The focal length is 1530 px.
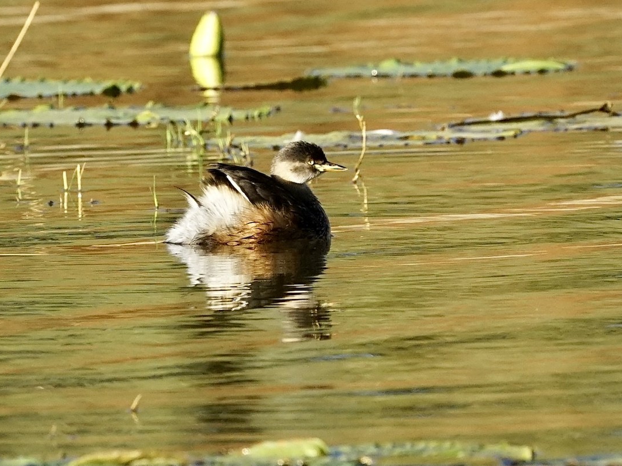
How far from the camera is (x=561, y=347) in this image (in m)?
6.13

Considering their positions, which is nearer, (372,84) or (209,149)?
(209,149)

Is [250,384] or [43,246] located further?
[43,246]

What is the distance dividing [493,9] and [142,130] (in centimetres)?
1331

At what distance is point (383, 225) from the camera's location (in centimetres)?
959

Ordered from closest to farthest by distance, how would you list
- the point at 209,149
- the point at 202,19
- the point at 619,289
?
the point at 619,289 < the point at 209,149 < the point at 202,19

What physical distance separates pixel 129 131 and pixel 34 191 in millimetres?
4204

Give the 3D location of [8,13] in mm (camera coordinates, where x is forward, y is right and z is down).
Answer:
(30031, -5930, -4305)

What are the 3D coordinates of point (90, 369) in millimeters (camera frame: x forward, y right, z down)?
(6080, -874, 543)

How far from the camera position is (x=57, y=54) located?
2367 centimetres

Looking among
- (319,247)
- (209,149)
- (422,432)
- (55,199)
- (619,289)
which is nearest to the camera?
(422,432)

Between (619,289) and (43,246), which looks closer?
(619,289)

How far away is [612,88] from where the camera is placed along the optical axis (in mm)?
16476

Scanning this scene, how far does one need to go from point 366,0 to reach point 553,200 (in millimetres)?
19299

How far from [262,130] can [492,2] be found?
14962 mm

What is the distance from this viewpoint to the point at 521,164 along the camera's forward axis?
39.2 ft

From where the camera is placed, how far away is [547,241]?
8692mm

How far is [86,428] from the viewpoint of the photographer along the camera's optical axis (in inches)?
205

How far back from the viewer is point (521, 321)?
6619mm

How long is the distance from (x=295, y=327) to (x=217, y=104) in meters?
10.8

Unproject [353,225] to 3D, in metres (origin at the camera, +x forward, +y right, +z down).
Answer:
(9.87, 0.27, -0.05)

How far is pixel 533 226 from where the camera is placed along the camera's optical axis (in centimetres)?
920

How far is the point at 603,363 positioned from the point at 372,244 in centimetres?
324
